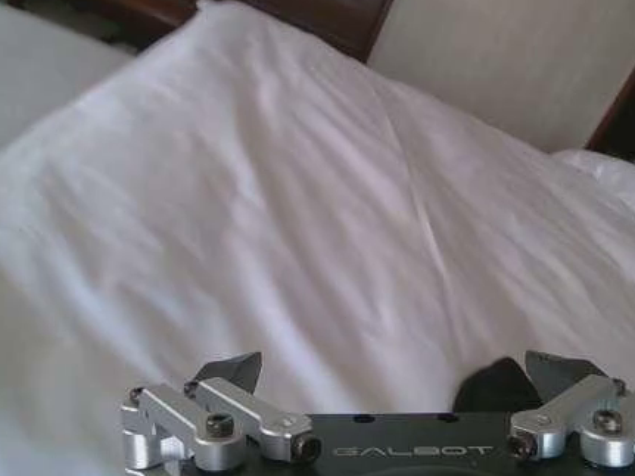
What's the distance to point x=30, y=81 from the camera position?
101.4 cm
I'd like the distance from the camera to point x=118, y=173.
49.1 cm
Can you tell me which is farther away, point x=553, y=131 or point x=103, y=360?
point x=553, y=131
How far from point x=118, y=173 is point x=553, y=131?
354.6 cm
How far is it from point x=470, y=24 over to point x=103, y=360?
338.8 cm
Determine whether point x=105, y=251 is positioned farther from the camera than point x=472, y=9. Reply YES or NO.
NO
